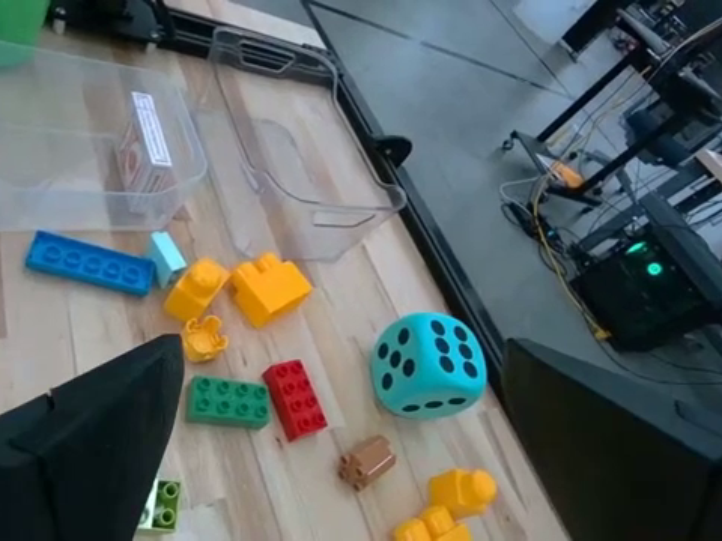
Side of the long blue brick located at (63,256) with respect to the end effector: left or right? Left, that's it.
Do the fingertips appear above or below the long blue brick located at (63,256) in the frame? The fingertips appear below the long blue brick located at (63,256) in the frame.
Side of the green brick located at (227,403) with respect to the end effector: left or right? Left, that's it.
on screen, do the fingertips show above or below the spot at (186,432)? In the picture, the fingertips are above the spot at (186,432).
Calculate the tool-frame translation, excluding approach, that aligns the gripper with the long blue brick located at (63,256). It's 20 centimetres to the left and 7 centimetres down.
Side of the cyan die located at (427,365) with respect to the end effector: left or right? Right, that's it.
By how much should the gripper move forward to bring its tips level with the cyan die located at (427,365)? Close to 29 centimetres.
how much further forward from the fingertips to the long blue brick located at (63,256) 28 centimetres.
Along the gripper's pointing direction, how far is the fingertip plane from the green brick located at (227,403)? About 23 centimetres.
